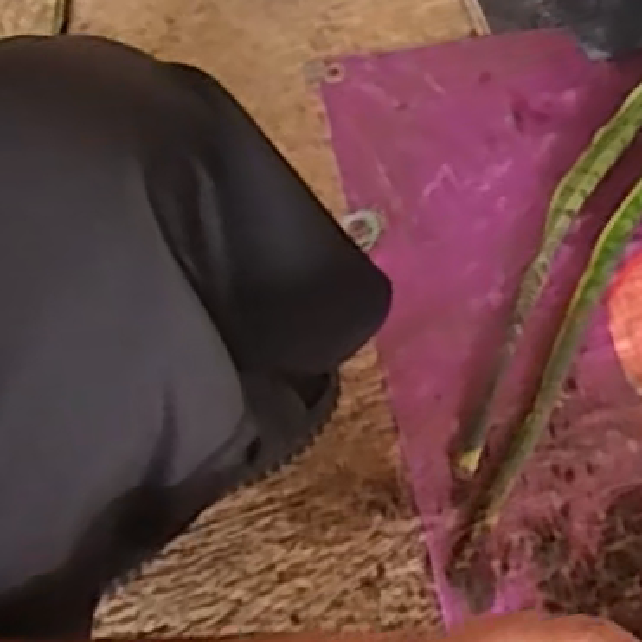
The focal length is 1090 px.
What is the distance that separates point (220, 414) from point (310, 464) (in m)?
0.35

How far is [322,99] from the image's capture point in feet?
2.91

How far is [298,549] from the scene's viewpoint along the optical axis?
2.467 ft

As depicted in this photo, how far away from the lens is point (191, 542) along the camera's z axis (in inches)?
29.62

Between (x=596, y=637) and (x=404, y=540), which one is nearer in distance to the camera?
(x=596, y=637)

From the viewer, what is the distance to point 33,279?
362mm

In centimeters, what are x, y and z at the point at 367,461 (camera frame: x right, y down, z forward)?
(3.4, 9.9, 77.6)

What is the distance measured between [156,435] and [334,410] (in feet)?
1.26

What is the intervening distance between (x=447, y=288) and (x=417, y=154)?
0.391 feet

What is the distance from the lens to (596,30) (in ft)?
2.87

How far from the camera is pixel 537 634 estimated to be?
0.35m

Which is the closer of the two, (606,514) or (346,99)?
(606,514)

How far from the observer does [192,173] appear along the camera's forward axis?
1.180 ft

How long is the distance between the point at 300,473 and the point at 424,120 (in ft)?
1.00

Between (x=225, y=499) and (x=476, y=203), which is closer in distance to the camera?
(x=225, y=499)

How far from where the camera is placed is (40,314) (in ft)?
1.21

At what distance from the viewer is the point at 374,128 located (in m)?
0.87

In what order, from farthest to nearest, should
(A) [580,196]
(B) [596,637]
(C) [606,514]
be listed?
(A) [580,196] > (C) [606,514] > (B) [596,637]

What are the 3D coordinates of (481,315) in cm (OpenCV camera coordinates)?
(12.0, -0.4, 80.6)

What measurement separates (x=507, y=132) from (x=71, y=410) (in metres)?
0.56

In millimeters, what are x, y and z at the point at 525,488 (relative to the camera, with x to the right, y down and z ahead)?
(142, 117, 754)

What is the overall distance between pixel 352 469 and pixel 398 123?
0.29 metres

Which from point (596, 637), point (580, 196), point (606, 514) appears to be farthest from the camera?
point (580, 196)
